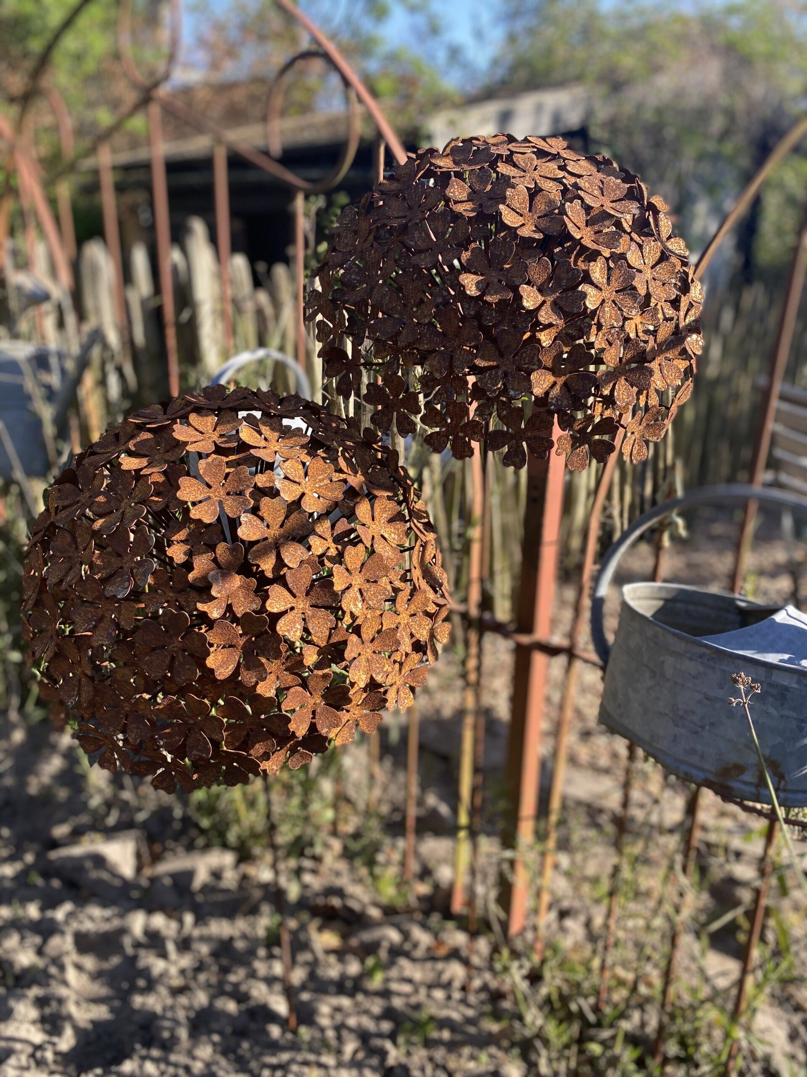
Q1. Camera distance of the large rusty flower sphere at column 230, row 589?
A1. approximately 59.5 centimetres

Q2. How much is the width of the large rusty flower sphere at column 230, row 589?
A2. approximately 24.0 centimetres

